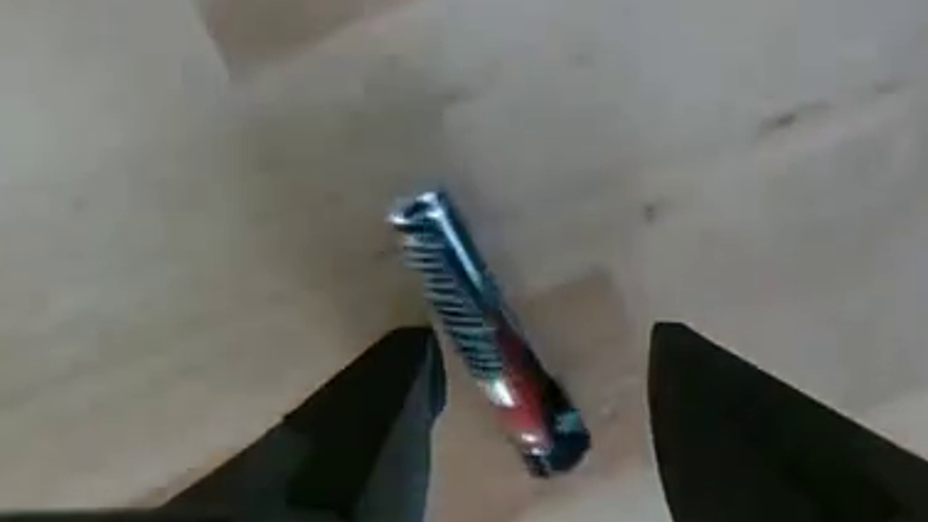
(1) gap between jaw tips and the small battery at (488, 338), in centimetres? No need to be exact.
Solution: I'd put it at 1cm.
